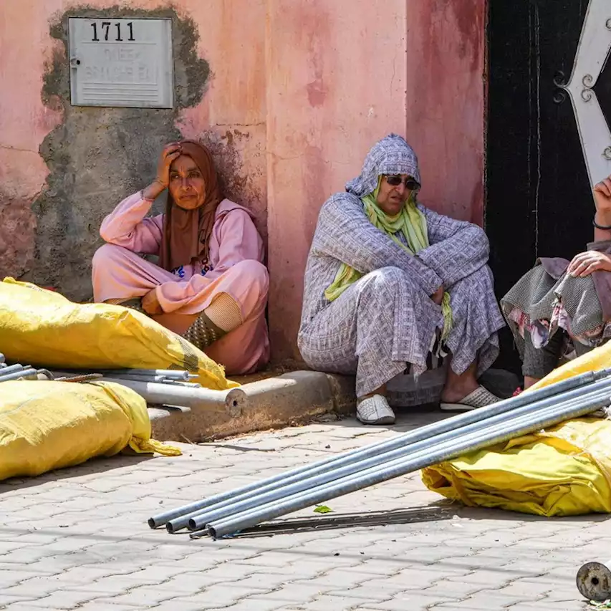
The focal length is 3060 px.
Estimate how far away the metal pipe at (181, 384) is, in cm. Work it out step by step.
Edges: (162, 382), (201, 385)
Actual span ≈ 15.9 cm
Apparent span = sqrt((201 - 162)^2 + (385 - 382)^2) = 39 px
Depth = focal length * actual span / apparent span = 3060 * 15.9 / 39 = 1247.5 cm
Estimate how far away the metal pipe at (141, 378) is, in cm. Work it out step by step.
Edges: (104, 377), (177, 380)
Actual span ≈ 29.7 cm
Apparent span = sqrt((177 - 104)^2 + (380 - 377)^2) = 73 px
Depth = focal length * actual span / apparent span = 3060 * 29.7 / 73 = 1245.0 cm
